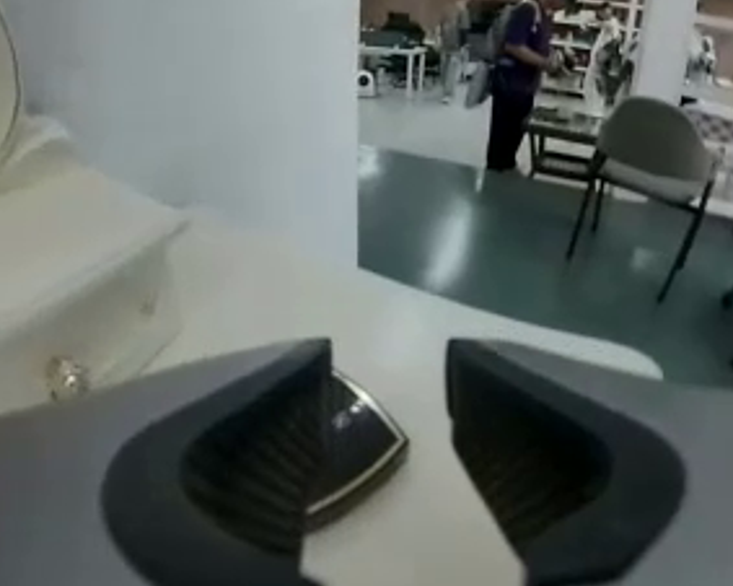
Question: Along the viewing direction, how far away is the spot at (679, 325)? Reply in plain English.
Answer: Roughly 54.0 in from the viewpoint.

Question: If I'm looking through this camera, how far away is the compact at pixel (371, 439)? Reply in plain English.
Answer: Around 8.2 in.

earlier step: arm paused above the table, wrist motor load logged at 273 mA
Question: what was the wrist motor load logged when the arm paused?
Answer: it was logged at 273 mA.

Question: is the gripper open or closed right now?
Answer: it's open

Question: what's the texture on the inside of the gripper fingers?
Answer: they have dark ridges running across them.

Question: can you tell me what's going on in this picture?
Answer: a gripper with dark fingers is over a white table with a shiny black, gold-edged item on it, and there's a person and a chair in the room behind.

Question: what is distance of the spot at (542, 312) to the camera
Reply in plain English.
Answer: About 59.6 in from the camera.

